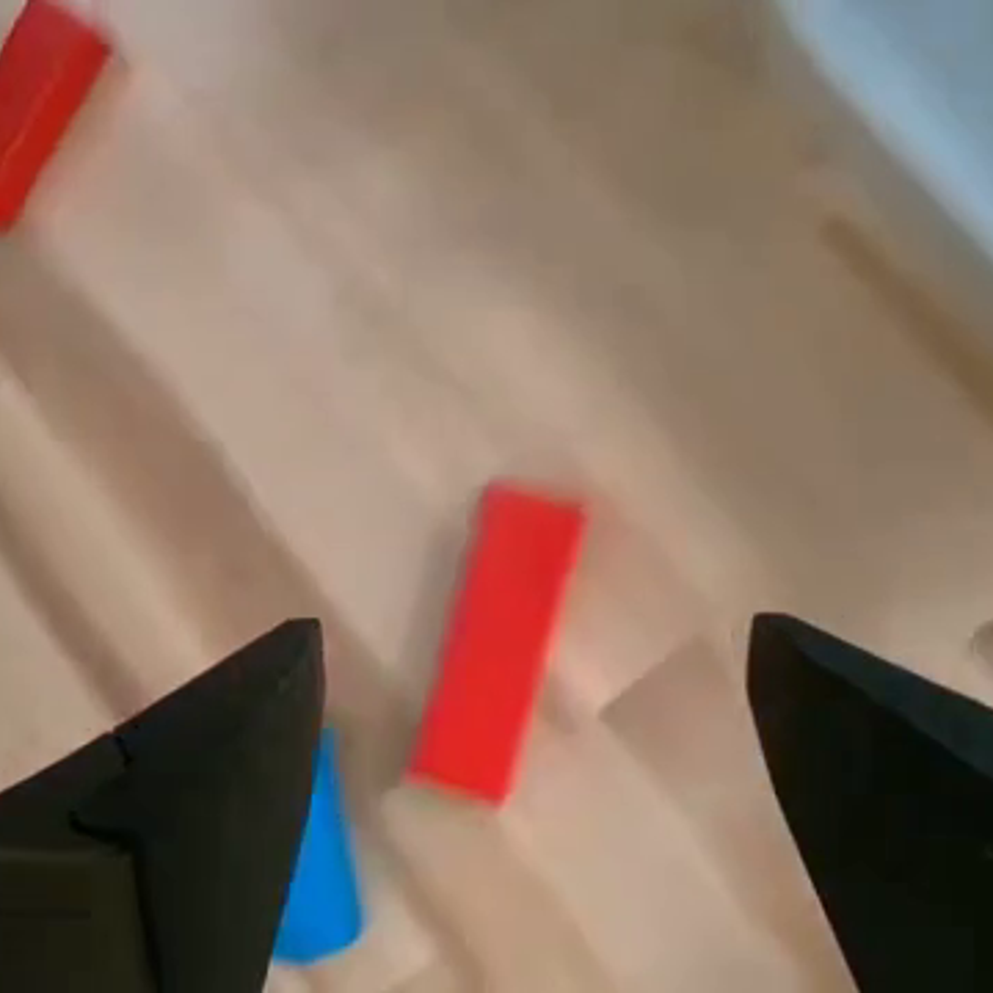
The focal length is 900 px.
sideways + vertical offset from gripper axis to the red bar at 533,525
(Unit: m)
right 0.01 metres and down 0.04 metres
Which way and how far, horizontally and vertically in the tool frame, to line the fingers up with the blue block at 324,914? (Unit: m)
left 0.05 metres and down 0.15 metres
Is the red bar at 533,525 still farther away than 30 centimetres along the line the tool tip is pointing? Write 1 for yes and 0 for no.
0
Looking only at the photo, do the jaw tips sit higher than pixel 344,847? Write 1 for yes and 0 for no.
1
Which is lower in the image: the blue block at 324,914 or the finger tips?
the blue block at 324,914
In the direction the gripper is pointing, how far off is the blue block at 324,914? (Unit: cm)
10 centimetres
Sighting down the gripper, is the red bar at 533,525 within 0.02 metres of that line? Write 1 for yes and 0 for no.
0
